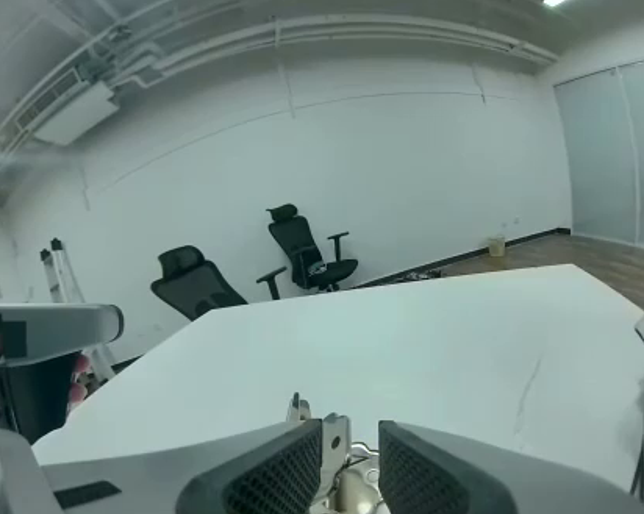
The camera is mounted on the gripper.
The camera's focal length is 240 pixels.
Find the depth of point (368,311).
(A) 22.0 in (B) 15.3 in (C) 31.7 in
B
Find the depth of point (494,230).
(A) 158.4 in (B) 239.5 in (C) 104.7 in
C
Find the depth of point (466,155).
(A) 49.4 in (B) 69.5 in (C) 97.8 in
C
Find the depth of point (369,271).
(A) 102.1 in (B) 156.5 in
A
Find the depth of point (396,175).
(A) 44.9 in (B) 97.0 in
B
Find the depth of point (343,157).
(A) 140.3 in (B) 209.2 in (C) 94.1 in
C
